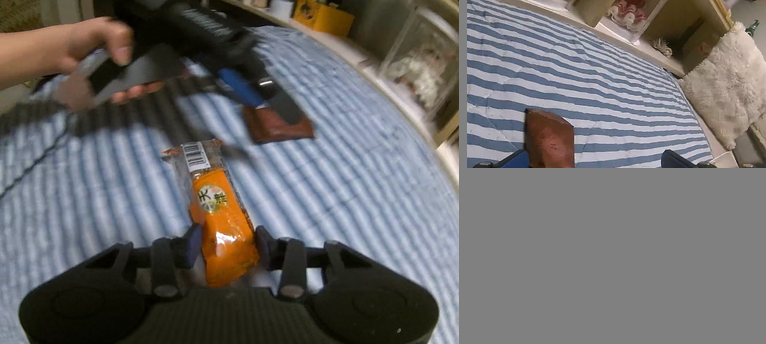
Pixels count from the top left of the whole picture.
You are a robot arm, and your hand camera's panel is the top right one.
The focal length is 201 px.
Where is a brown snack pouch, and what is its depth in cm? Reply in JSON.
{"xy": [550, 148], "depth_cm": 15.6}
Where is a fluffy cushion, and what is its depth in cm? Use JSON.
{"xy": [730, 80], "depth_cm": 55.9}
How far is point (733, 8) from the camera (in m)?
1.012
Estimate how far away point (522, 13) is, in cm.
29.1
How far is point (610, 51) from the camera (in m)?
0.417
